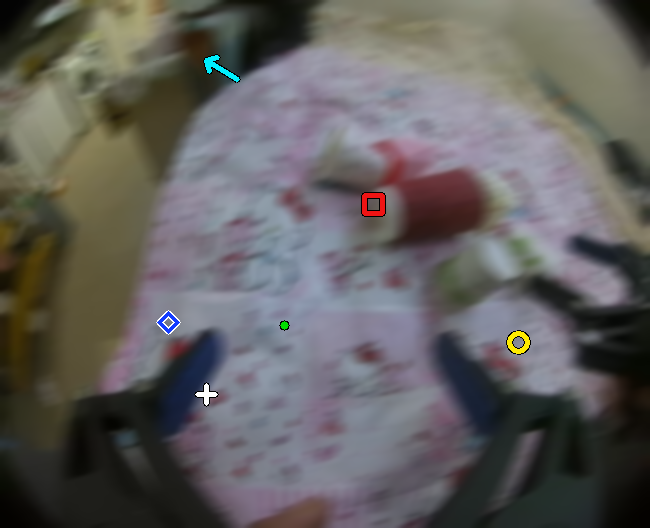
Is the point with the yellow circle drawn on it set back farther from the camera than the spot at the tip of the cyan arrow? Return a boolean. false
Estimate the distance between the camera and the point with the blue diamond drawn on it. 209 mm
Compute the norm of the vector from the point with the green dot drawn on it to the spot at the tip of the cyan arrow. 431 mm
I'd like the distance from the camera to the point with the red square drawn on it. 275 mm
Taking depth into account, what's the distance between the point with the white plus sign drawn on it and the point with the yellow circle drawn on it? 350 mm
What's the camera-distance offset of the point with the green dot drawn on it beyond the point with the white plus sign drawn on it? 49 mm
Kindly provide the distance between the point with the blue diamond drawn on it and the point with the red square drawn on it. 254 mm
